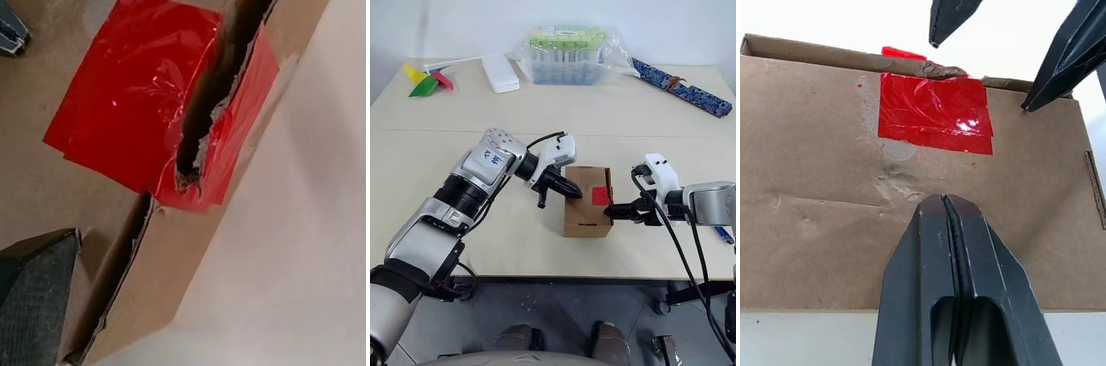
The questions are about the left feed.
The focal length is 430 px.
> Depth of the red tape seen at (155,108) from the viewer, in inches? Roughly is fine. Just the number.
4
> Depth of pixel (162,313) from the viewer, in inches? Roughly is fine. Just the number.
6
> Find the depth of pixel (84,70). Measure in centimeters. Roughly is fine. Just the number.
11
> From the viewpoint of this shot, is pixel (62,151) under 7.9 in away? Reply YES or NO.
YES.
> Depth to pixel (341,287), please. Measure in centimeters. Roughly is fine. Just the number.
13
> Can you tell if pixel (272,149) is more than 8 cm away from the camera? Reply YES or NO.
YES.
